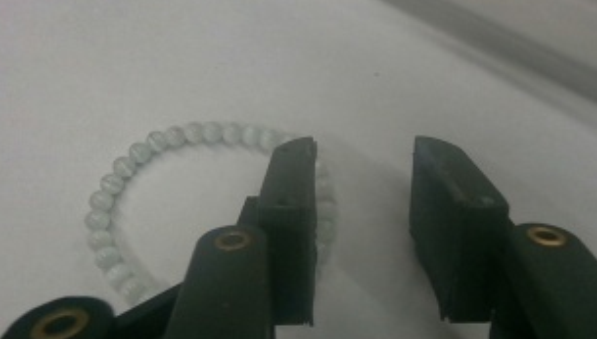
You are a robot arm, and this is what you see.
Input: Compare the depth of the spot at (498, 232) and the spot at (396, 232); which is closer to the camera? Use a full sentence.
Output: Of the spot at (498, 232) and the spot at (396, 232), nearest the camera position is the spot at (498, 232).
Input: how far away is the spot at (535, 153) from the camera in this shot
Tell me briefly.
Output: The spot at (535, 153) appears at a camera distance of 109mm.
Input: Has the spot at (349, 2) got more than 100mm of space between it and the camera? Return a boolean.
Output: true
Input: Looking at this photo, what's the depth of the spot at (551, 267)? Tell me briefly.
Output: The depth at the spot at (551, 267) is 60mm.
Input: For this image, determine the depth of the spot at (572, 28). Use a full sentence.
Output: In camera coordinates, the spot at (572, 28) has a depth of 123mm.
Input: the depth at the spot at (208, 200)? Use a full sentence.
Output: From where the picture was taken, the spot at (208, 200) is about 118mm away.
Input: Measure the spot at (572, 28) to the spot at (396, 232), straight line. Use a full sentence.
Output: The 3D distance between the spot at (572, 28) and the spot at (396, 232) comes to 85mm.
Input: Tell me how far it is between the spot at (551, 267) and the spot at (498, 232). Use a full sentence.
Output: As the crow flies, the spot at (551, 267) to the spot at (498, 232) is 11mm.
